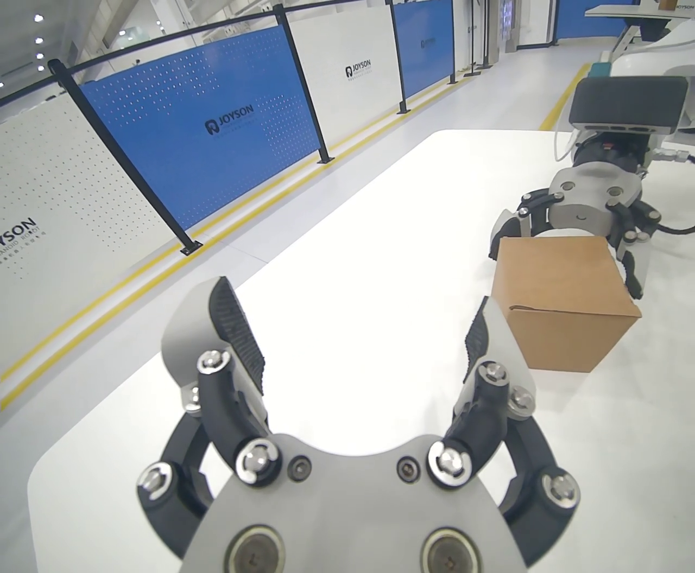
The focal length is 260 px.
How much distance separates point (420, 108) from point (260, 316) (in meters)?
3.579

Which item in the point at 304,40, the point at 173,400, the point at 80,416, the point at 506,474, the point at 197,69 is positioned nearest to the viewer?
the point at 506,474

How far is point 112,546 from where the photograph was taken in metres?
0.192

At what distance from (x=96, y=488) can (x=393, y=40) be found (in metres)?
3.618

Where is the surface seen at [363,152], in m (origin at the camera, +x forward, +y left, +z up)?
(2.414, -0.087, 1.257)

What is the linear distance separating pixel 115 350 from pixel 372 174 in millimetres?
2001

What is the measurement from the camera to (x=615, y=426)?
17.7 centimetres

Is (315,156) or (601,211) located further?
(315,156)

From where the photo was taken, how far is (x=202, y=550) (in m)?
0.045

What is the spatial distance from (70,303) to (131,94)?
125.9 centimetres

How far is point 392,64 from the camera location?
264.1 centimetres

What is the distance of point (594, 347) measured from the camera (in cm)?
17.9

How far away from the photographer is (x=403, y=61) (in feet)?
8.992

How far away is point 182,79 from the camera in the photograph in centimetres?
146.0

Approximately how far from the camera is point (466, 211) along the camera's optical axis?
0.402 meters

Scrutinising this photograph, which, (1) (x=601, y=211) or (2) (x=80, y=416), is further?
(2) (x=80, y=416)

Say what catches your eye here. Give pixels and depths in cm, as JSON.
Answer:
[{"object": "carton", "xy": [561, 303], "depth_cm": 17.1}]

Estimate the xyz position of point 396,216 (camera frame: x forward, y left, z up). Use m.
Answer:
(0.436, -0.071, 0.117)
